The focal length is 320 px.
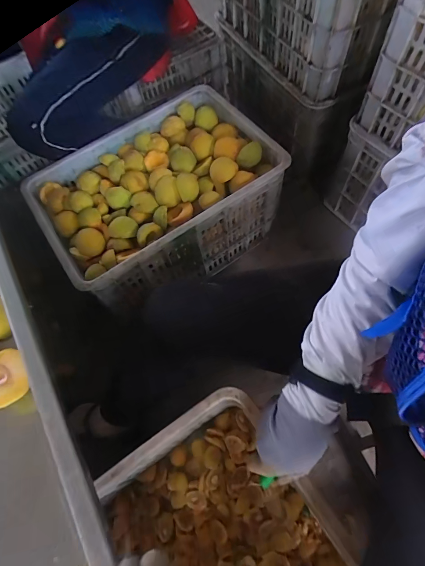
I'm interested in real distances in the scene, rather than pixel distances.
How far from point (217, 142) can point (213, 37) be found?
0.301 meters

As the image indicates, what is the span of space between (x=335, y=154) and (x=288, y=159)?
29.5cm

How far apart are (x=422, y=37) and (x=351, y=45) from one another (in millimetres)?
154

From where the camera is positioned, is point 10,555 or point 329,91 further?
point 329,91

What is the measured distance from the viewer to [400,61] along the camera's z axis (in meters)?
0.540

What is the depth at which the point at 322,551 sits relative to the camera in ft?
1.736

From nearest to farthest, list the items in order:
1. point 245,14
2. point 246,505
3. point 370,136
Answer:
point 246,505
point 370,136
point 245,14

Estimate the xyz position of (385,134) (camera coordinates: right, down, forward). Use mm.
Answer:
(353, -303, 648)

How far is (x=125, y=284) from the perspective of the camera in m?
0.657

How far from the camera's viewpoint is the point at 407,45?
51.9 cm

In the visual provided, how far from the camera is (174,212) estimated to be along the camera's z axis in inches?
26.99

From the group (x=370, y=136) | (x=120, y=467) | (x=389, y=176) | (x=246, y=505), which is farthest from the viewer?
(x=370, y=136)

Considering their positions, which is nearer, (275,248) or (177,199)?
(177,199)

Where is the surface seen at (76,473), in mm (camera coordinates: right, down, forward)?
(-133, 187, 311)

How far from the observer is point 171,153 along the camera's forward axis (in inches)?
27.91

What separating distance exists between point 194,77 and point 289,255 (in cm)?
54.7

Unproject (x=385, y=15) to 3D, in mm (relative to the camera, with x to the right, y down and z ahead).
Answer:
(328, -509, 602)

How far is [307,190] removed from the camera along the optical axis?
906 millimetres

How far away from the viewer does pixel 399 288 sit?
0.299 meters

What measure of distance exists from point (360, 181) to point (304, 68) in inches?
11.00

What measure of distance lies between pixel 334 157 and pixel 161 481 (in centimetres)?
88.5

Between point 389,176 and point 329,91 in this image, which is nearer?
point 389,176

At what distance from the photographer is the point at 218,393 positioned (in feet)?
1.606
